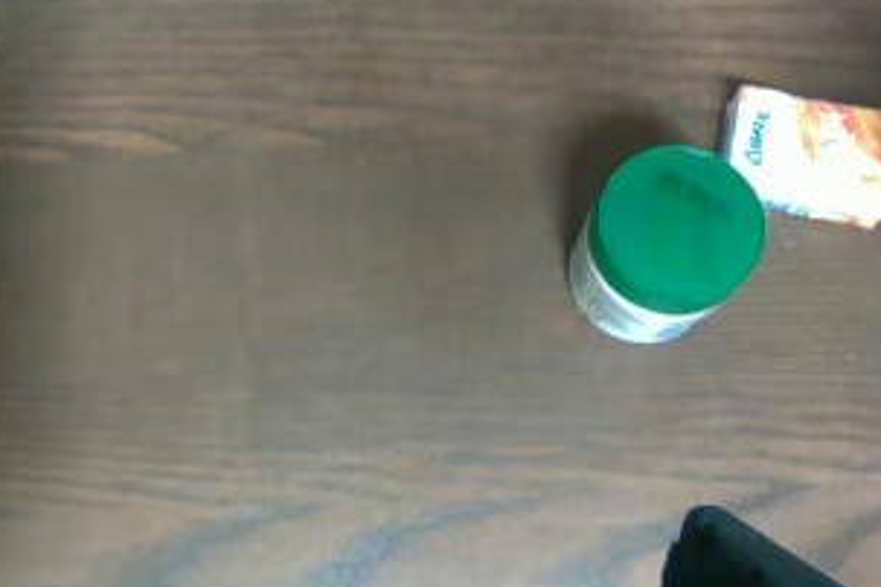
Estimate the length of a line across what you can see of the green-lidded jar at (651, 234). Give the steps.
Actual size ≈ 6.2 cm
Endpoints: (606, 189), (721, 304)
Size in pixels = sqrt((721 - 606)^2 + (304 - 189)^2) = 163 px
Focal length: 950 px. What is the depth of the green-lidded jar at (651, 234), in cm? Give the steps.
Depth = focal length * actual size / size in pixels = 950 * 6.2 / 163 = 36.1 cm
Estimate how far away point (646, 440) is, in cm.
43.0
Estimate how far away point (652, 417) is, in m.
0.433
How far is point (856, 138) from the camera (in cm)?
44.2
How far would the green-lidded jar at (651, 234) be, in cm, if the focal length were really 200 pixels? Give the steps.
Depth = focal length * actual size / size in pixels = 200 * 6.2 / 163 = 7.6 cm
